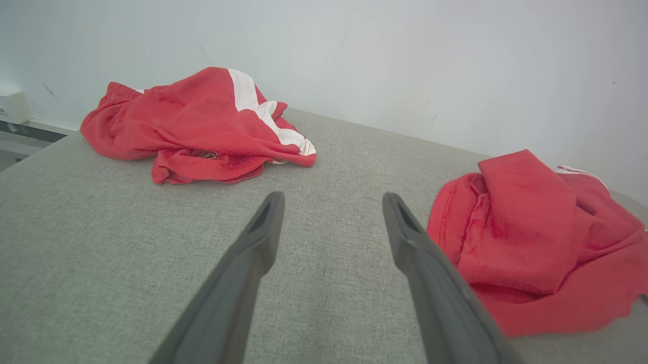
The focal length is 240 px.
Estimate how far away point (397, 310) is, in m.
0.177
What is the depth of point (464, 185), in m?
0.298
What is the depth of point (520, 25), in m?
0.490
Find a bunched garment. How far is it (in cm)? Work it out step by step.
Location: (192, 121)
Edge pixels: (91, 145), (281, 115)
Size in the image = √((281 - 91)² + (145 - 115)²) = 192 px
True size ≈ 21.1 cm
Distance = focal length · true size / size in the image = 240 · 21.1 / 192 = 26.4 cm
